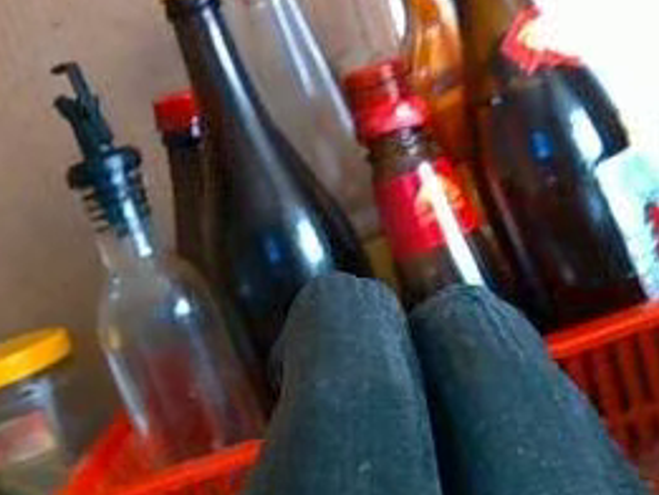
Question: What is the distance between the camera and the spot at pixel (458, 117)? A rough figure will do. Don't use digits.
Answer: Forty-five centimetres

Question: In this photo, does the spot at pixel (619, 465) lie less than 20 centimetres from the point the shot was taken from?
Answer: Yes

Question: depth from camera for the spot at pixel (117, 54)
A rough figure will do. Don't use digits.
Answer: Fifty-nine centimetres

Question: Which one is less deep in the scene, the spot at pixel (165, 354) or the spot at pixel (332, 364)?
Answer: The spot at pixel (332, 364)

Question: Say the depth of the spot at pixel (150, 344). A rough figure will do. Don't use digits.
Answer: Forty-two centimetres

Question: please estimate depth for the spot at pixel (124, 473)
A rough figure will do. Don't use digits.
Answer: Forty-six centimetres

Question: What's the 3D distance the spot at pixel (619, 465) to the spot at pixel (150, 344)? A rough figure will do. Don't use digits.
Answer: Thirty-six centimetres

